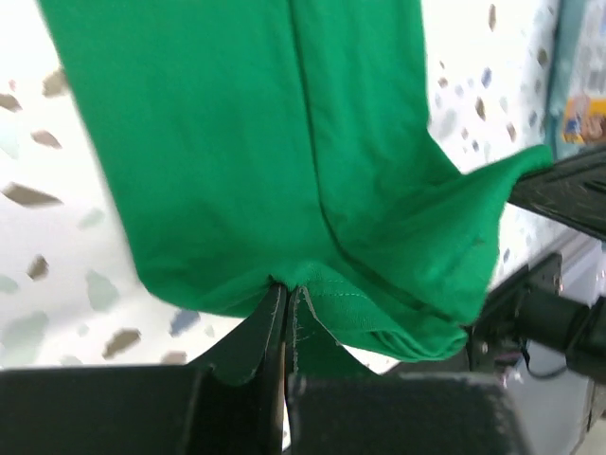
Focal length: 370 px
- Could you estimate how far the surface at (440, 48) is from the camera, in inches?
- 10.7 inches
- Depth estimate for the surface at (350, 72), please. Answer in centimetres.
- 22.0 centimetres
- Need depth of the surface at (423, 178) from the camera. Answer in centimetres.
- 26.1 centimetres
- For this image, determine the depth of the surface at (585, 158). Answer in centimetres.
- 17.9 centimetres
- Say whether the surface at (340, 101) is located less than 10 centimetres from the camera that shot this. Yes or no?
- no
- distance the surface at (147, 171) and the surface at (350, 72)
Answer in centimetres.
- 13.0 centimetres
